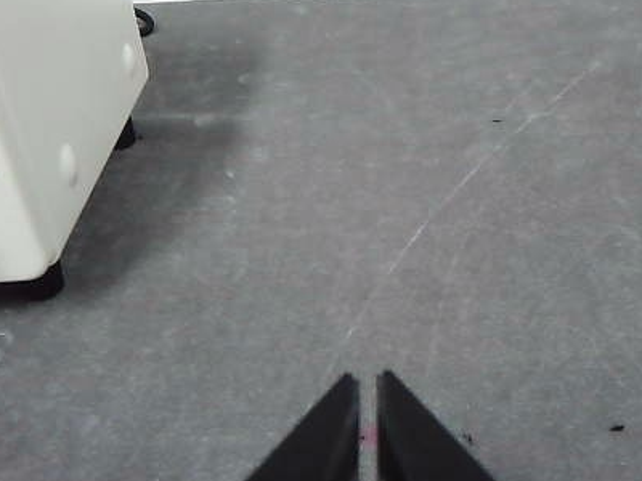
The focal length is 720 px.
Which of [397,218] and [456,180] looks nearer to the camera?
[397,218]

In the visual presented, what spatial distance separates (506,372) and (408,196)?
0.442 ft

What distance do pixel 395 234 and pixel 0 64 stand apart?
18.8cm

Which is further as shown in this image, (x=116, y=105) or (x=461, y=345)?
(x=116, y=105)

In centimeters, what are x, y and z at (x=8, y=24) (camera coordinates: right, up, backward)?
(-11.6, 8.1, -27.7)

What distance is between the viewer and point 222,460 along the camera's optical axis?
25.7cm

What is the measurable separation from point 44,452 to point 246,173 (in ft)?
0.65

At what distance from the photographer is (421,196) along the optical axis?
386 millimetres

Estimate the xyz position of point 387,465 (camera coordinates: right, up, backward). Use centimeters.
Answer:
(0.9, -3.0, -9.8)

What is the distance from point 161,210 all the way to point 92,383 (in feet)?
0.41

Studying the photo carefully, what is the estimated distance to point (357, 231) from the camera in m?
0.36

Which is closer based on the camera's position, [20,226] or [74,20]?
[20,226]

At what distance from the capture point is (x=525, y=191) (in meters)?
0.38

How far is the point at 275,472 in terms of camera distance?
0.286 feet

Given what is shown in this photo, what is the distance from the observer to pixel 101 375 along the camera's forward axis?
29.7 centimetres

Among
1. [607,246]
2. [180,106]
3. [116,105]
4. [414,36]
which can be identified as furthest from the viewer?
[414,36]

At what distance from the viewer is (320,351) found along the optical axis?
29.7 cm

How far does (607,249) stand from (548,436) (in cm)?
11.9

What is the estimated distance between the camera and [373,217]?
37.3 centimetres

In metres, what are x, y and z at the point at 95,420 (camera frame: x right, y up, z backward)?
(-0.084, -0.067, -0.278)

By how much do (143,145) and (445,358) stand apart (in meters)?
0.26

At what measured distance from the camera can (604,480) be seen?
23.7cm

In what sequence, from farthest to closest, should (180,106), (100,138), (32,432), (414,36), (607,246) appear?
(414,36)
(180,106)
(100,138)
(607,246)
(32,432)
